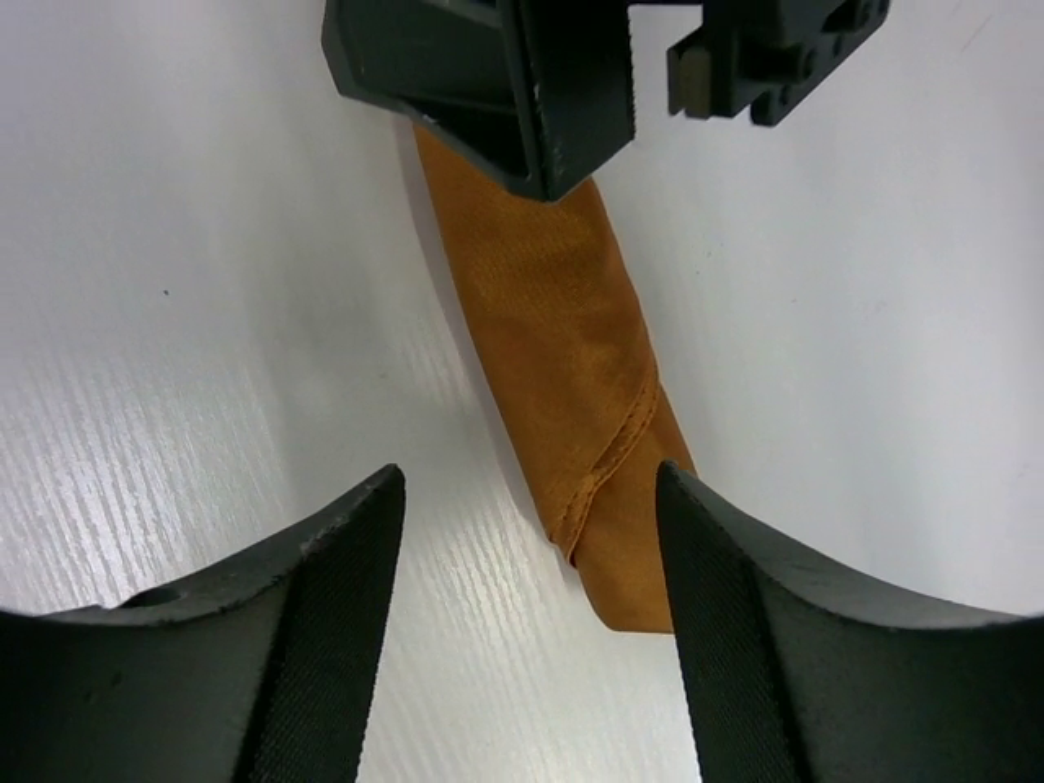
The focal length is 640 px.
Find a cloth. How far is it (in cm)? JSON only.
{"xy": [557, 325], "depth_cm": 16.7}
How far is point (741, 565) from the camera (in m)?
0.090
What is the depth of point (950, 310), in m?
0.259
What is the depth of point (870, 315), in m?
0.243
